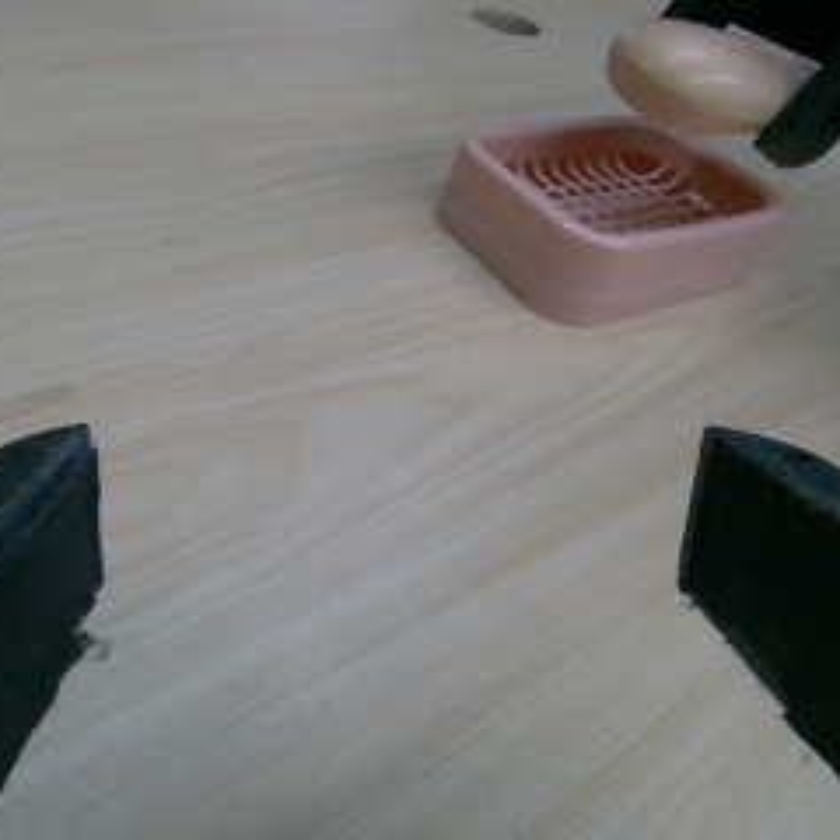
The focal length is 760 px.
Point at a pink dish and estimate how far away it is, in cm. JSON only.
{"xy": [565, 215], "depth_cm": 25.7}
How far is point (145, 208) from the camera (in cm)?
27.5
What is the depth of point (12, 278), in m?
0.23
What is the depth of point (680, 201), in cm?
31.4
